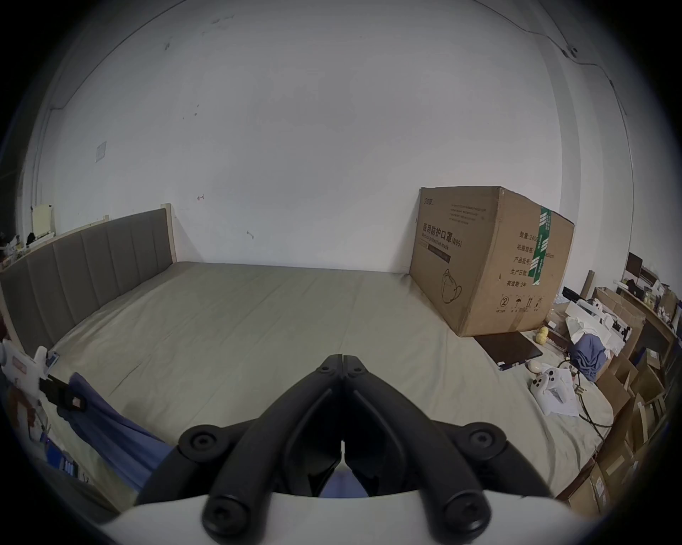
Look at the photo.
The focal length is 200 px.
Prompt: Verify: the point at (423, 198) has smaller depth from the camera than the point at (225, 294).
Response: No.

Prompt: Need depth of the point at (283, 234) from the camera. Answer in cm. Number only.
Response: 106.0

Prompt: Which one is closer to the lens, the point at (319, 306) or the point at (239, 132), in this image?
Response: point at (319, 306)

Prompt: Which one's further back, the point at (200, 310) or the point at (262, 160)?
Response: point at (262, 160)

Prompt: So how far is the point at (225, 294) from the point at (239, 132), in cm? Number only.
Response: 86.3

